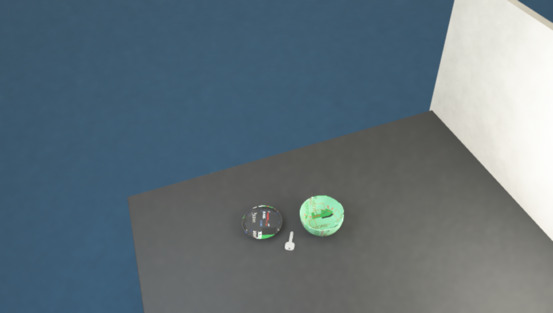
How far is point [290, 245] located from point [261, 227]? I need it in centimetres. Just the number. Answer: 9.3
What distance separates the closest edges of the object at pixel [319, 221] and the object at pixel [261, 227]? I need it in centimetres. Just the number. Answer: 5.1
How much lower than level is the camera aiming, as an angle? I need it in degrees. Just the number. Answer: 45
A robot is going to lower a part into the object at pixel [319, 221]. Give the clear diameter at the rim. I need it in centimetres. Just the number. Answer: 10.6
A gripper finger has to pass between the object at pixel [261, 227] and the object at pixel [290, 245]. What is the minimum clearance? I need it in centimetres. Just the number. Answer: 2.8
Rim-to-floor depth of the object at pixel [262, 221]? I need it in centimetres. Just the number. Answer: 1.3
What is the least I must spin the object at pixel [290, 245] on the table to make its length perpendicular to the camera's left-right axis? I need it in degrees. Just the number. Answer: 13
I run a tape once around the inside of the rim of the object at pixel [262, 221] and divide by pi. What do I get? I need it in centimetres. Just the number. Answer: 10.0
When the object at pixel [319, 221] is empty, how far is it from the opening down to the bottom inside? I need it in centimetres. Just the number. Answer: 4.9
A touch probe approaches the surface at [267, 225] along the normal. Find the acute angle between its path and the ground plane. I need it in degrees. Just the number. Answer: 90
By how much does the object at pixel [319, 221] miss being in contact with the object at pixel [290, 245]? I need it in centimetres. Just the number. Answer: 3.4
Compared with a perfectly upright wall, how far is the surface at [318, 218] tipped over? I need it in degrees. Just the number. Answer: 90
